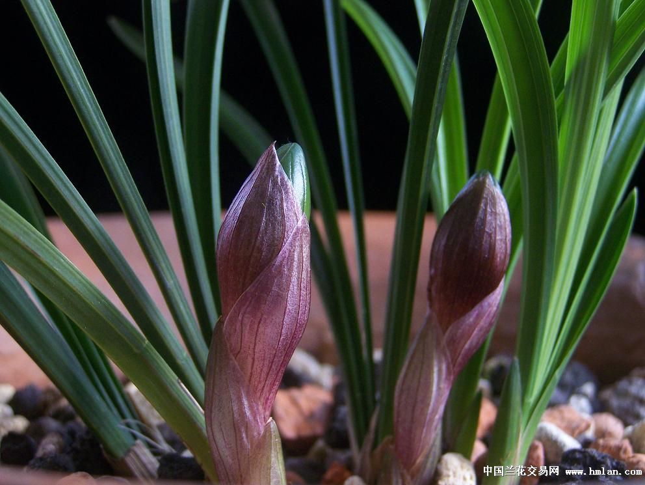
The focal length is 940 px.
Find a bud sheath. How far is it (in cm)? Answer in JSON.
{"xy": [255, 319], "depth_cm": 12.8}
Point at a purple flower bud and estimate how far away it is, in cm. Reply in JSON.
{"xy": [469, 250], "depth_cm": 13.4}
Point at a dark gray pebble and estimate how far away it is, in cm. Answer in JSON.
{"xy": [587, 464], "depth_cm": 14.9}
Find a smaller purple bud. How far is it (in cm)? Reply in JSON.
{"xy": [451, 319], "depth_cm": 14.0}
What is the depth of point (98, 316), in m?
0.128
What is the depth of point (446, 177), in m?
0.162
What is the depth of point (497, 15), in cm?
12.9
